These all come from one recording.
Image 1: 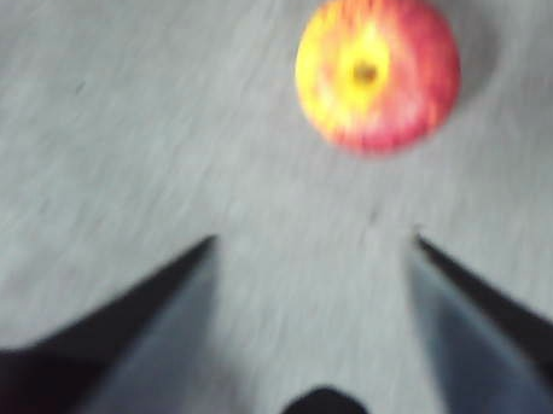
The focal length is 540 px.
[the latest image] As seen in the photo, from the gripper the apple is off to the right.
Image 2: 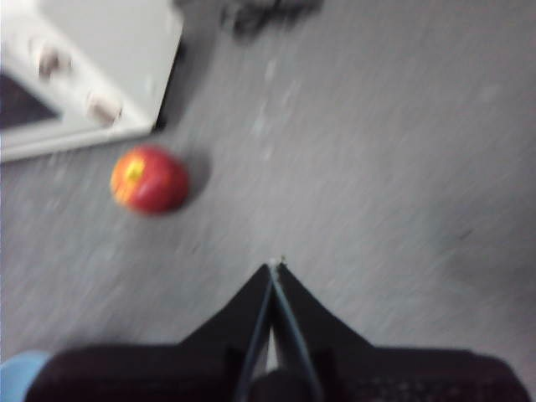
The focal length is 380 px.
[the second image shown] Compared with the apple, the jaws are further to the right in the image.
